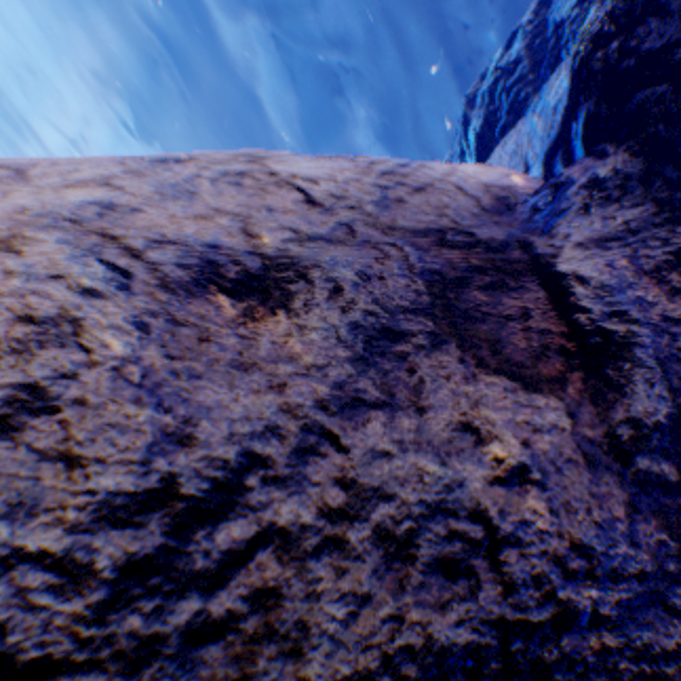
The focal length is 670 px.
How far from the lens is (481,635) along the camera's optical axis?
5.39 ft

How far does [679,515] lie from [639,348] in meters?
0.50

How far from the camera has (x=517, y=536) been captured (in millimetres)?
1732

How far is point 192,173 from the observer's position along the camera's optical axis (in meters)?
2.30

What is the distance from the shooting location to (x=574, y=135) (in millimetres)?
2789

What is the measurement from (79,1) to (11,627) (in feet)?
60.4

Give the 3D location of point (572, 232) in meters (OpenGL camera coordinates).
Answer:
(0.82, 0.38, -2.32)

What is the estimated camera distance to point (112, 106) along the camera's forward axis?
1945 cm

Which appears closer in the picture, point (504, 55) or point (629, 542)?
point (629, 542)

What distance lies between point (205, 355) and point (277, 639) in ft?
2.14

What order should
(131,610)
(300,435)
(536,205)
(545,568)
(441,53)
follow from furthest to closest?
1. (441,53)
2. (536,205)
3. (545,568)
4. (300,435)
5. (131,610)

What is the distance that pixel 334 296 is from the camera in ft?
6.59

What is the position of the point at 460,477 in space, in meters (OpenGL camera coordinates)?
(0.31, -0.34, -1.70)

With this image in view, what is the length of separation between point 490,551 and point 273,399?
0.66 m

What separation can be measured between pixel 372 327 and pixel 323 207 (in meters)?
0.59

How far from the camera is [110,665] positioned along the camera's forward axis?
111 centimetres

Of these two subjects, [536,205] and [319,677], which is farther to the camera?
[536,205]

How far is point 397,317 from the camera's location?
2.02m

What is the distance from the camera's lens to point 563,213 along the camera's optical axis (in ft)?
7.99

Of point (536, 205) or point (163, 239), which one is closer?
point (163, 239)

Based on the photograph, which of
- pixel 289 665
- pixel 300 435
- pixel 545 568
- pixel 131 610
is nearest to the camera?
pixel 131 610

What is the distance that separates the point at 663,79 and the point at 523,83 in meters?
1.56

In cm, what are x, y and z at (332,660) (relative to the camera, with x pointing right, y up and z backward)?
(-1, -65, -141)
